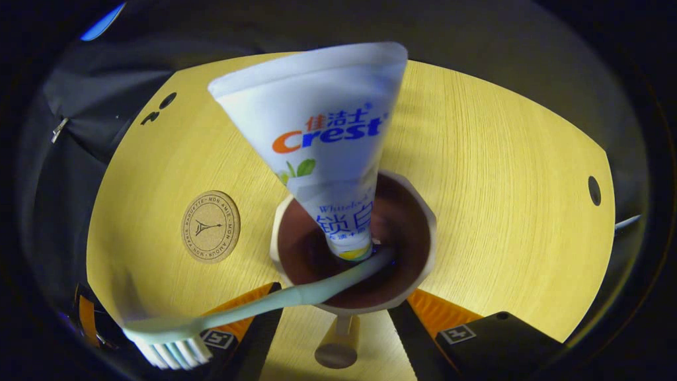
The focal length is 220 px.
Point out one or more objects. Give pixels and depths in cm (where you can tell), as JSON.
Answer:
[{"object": "desktop", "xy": [500, 165], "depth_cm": 18.2}, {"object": "cup", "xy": [405, 240]}, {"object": "round coaster", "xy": [209, 227], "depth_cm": 20.4}, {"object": "toothbrush", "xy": [169, 348]}, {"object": "toothpaste", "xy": [319, 131]}]

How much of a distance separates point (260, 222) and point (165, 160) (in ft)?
0.741

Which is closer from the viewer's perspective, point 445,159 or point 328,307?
point 328,307

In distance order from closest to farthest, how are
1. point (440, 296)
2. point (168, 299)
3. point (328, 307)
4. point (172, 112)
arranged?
1. point (328, 307)
2. point (440, 296)
3. point (168, 299)
4. point (172, 112)

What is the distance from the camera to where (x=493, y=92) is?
21.5 centimetres

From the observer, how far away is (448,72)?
23.5 centimetres

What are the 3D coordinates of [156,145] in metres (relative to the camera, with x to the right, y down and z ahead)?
(-0.332, -0.095, 0.276)

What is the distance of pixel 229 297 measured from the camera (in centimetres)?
17.5

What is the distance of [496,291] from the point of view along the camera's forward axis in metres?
0.141

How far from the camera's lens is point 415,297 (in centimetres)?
11.0

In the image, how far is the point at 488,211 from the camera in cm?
17.0

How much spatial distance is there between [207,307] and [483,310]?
291 millimetres

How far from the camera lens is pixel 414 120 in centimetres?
21.4

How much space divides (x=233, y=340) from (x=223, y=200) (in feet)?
0.595

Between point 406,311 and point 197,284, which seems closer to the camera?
point 406,311

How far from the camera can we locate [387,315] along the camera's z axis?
0.504 ft

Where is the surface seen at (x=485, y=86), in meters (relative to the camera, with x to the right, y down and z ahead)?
(0.216, -0.169, 0.219)

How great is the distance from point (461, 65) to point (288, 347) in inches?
17.39
